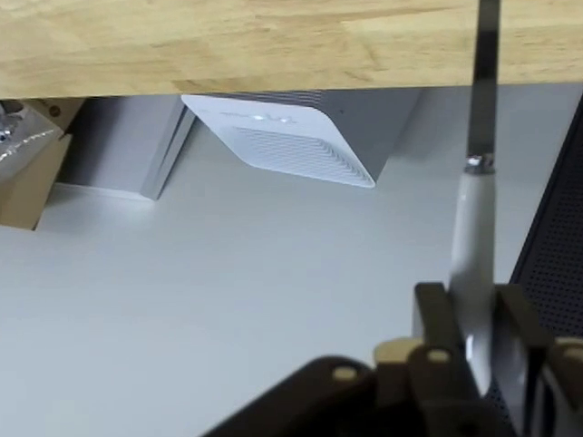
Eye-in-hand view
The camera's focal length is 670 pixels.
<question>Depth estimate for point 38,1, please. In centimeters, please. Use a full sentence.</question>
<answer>The z-distance from the camera to point 38,1 is 67.8 centimeters.</answer>
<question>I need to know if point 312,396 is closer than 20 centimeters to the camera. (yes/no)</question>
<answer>Yes.</answer>
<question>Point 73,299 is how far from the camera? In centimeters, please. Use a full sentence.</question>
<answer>Seen from the camera, point 73,299 lies at a depth of 173.3 centimeters.</answer>
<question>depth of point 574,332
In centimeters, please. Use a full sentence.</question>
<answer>The distance between the lens and point 574,332 is 87.2 centimeters.</answer>
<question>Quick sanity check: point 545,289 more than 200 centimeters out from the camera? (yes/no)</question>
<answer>No.</answer>
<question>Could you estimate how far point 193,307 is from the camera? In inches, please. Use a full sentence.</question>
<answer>Point 193,307 is at a depth of 56.5 inches.</answer>
